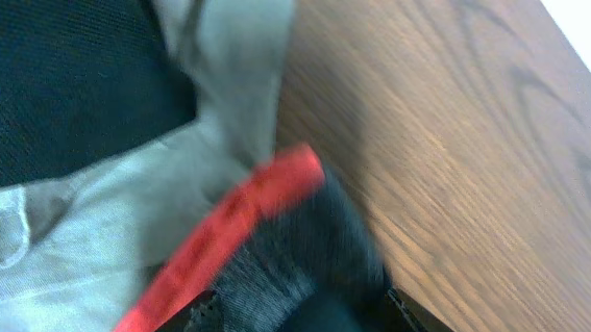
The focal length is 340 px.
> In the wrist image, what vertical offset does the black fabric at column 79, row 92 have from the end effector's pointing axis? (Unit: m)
up by 0.057
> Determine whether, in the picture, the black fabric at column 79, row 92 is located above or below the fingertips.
above
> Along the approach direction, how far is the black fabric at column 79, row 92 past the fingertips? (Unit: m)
0.011
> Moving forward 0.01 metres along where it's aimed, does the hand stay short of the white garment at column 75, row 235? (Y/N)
Y
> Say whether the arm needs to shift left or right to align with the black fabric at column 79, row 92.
left
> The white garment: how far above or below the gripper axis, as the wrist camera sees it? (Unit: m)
up by 0.004
